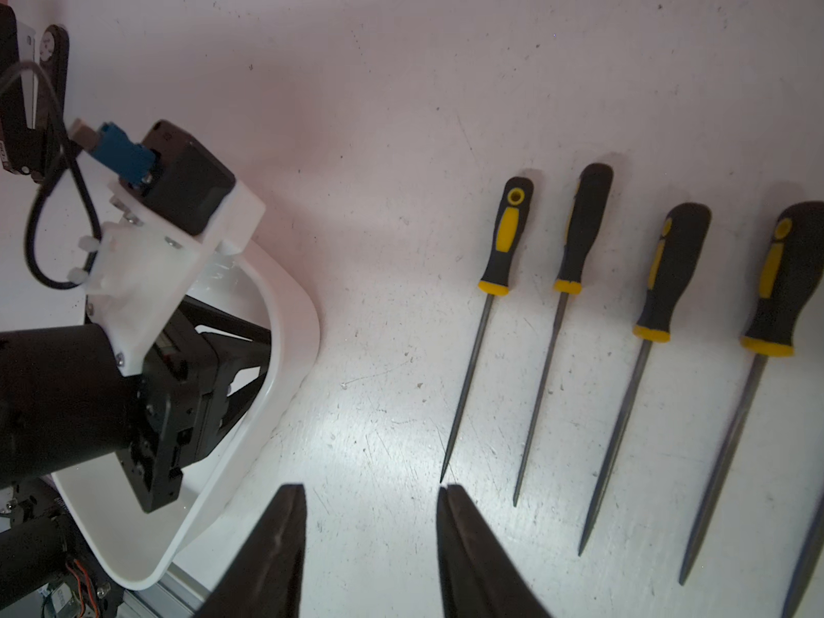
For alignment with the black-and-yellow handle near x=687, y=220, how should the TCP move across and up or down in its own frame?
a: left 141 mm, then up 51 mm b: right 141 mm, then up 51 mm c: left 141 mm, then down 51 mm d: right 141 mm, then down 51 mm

b

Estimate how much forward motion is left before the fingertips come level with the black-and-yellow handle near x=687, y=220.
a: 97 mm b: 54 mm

a

